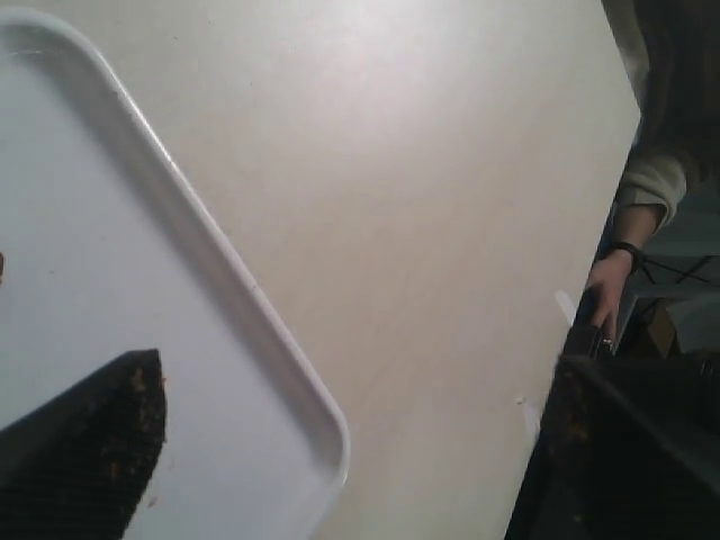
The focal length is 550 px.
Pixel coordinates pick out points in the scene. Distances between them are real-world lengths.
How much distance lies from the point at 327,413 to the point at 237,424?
0.052 metres

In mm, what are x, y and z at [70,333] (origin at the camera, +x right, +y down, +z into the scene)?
(-109, 34, 211)

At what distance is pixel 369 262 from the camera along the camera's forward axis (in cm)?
33.9

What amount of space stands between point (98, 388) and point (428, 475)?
0.302 meters

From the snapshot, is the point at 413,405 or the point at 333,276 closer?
the point at 333,276

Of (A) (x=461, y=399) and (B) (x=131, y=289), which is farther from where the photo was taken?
(A) (x=461, y=399)

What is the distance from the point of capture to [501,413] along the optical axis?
430 mm

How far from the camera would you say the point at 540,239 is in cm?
51.1

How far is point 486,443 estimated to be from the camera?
410 mm

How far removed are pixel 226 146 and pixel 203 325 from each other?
8.8 cm

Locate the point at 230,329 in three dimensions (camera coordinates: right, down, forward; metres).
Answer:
(-0.061, 0.040, 0.261)

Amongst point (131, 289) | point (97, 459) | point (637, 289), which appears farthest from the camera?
point (637, 289)

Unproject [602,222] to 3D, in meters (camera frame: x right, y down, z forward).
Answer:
(0.273, -0.025, 0.625)

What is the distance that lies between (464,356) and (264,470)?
18.3cm

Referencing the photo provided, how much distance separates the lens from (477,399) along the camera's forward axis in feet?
1.335

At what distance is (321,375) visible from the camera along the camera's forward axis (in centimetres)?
30.0

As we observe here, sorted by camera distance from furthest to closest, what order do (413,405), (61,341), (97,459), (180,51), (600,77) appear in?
(600,77) > (413,405) > (180,51) > (61,341) > (97,459)

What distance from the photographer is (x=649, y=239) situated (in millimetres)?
1023

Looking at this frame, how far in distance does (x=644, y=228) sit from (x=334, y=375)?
0.878 m

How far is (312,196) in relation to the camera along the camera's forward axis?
12.22 inches

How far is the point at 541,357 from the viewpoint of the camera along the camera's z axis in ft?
1.597
